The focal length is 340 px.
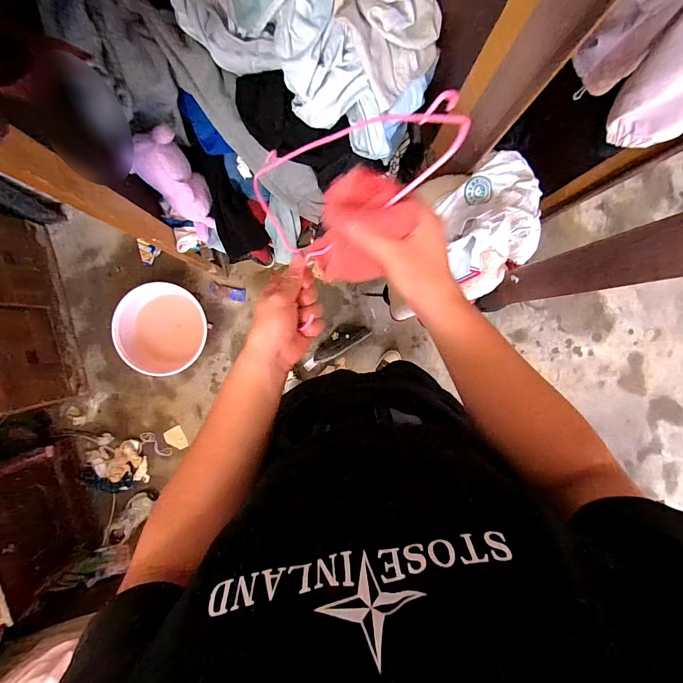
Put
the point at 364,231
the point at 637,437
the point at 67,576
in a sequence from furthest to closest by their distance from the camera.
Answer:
the point at 637,437 > the point at 67,576 > the point at 364,231

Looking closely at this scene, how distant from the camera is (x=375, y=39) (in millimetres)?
639

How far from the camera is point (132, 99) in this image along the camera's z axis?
28.27 inches

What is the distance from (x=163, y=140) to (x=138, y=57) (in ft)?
0.474

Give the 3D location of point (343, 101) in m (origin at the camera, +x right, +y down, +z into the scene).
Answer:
(0.004, -0.479, 0.669)

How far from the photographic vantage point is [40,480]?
4.101 feet

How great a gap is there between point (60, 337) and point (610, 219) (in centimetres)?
239.3

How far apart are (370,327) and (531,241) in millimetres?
804

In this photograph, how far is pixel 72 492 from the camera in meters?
1.363

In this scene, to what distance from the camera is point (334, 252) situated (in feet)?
1.183

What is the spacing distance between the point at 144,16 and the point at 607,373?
6.218 ft

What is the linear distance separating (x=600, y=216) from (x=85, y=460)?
2392 mm

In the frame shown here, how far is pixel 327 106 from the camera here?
67.4 centimetres

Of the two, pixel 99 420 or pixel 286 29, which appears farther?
pixel 99 420

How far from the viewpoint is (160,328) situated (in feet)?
4.536

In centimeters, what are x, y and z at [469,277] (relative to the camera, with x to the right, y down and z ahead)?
(26.8, -13.5, 70.4)

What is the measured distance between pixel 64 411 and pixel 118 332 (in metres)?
0.393

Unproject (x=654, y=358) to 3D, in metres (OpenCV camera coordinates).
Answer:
(1.359, 0.073, 1.456)

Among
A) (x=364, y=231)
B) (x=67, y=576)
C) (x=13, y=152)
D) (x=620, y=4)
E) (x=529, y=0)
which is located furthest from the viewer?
(x=67, y=576)

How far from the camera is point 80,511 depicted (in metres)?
1.382

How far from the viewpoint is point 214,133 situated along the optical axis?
2.615 feet

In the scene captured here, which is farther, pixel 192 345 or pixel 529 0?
pixel 192 345
